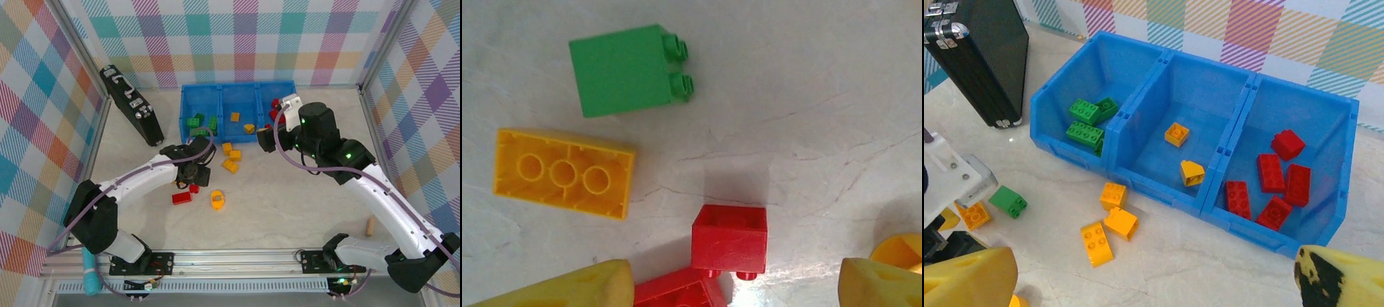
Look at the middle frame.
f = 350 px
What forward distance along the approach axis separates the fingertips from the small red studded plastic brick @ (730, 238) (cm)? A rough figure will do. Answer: 4
